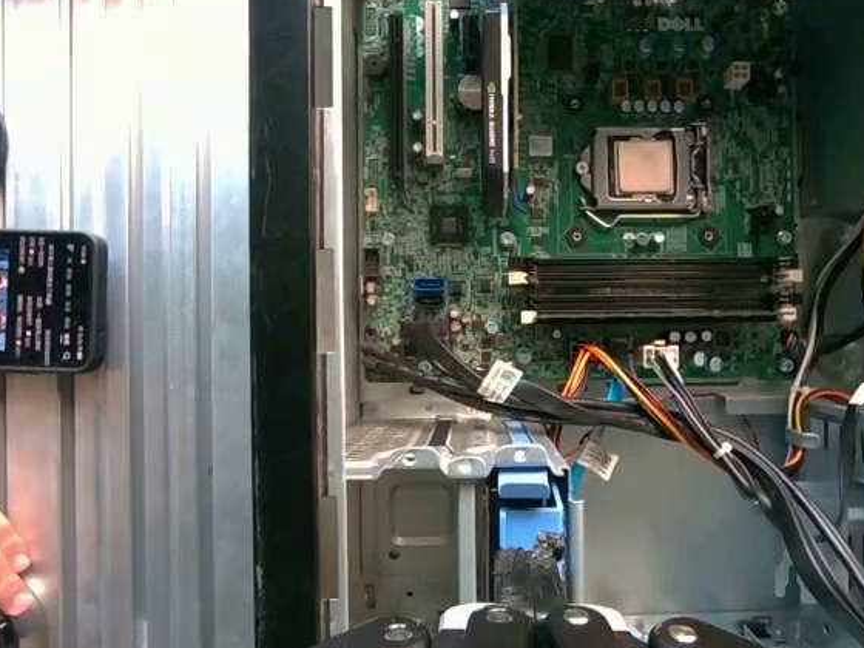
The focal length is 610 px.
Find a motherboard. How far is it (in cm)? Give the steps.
Position in the image: (579, 118)
Opposite edges: (364, 169), (793, 169)
Size in pixels = 793 - 364 = 429 px
Real size ~ 24.2 cm
Depth = focal length * real size / size in pixels = 610 * 24.2 / 429 = 34.4 cm
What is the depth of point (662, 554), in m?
0.359
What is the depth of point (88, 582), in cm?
35.0
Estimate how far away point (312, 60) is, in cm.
18.4
